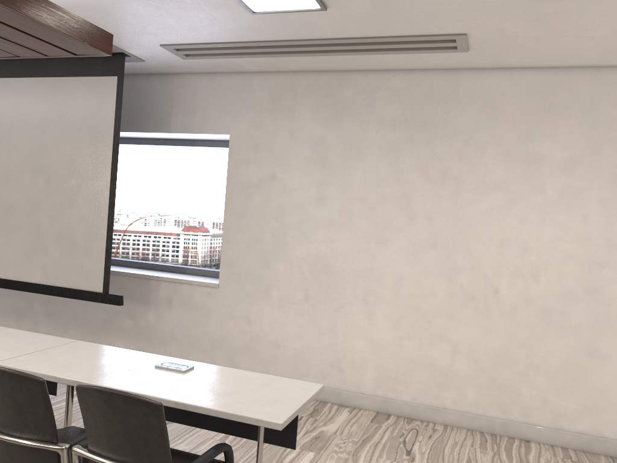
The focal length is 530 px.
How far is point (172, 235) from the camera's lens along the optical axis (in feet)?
18.9

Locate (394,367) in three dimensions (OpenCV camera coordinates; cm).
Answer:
(73, 116, 456)

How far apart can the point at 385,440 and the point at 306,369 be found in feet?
3.51

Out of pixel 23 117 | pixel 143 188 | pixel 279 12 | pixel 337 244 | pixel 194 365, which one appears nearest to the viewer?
pixel 194 365

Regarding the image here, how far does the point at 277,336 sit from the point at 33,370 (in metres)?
2.61

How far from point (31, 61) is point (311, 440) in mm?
4251

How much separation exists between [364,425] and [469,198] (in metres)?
2.02

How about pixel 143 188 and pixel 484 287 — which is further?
pixel 143 188

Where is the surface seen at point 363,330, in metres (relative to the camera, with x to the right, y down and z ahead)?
(0.47, 0.86, 4.65)

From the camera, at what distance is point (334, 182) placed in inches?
187

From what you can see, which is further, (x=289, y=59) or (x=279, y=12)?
(x=289, y=59)

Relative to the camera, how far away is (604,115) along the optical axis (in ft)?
13.3

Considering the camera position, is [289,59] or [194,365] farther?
[289,59]

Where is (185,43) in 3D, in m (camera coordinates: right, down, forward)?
(-0.99, -1.51, 4.28)

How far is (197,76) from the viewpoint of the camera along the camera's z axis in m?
5.18

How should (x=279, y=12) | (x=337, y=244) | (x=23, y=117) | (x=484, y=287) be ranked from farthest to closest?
(x=23, y=117) → (x=337, y=244) → (x=484, y=287) → (x=279, y=12)

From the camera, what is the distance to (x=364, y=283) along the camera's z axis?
4648 millimetres

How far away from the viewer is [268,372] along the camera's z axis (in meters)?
4.94

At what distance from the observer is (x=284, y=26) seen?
3.73 m

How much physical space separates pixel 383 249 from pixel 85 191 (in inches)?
107

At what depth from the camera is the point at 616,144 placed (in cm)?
403

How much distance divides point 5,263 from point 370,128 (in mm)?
3681

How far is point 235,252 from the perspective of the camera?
505 cm
